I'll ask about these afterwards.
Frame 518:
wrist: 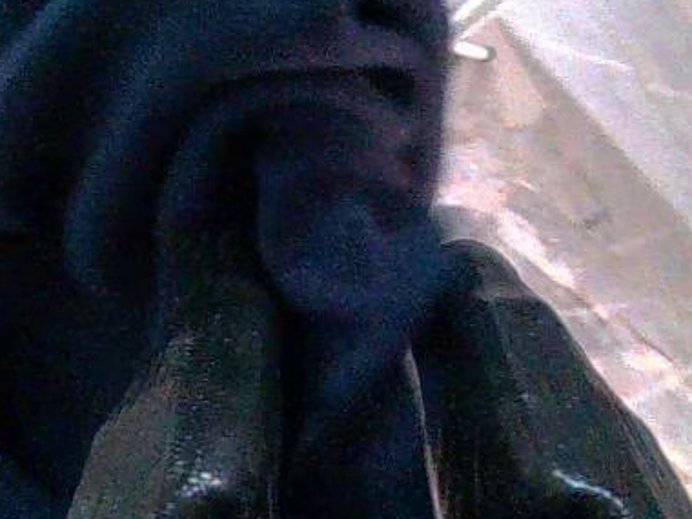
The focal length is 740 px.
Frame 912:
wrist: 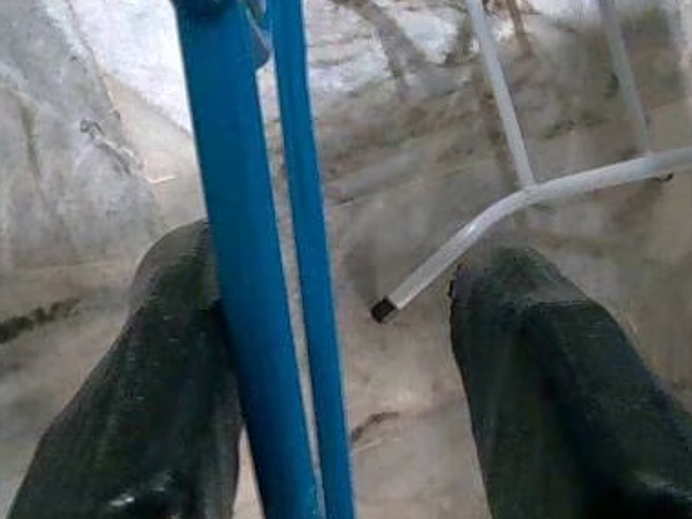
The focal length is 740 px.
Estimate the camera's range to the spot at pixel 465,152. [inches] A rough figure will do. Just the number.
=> 40
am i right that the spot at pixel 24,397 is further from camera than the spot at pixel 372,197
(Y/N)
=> N
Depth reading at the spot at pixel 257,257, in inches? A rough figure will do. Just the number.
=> 3
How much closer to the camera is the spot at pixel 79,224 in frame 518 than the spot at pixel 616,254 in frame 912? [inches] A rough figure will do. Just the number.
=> 42
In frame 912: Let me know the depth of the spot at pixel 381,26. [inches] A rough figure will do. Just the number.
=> 37
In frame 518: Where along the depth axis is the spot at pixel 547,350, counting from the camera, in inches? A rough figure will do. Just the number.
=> 3
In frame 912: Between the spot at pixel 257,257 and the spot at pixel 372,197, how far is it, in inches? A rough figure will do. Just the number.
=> 35
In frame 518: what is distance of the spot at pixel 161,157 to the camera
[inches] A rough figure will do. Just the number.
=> 3
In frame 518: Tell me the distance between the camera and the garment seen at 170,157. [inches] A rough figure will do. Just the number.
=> 3
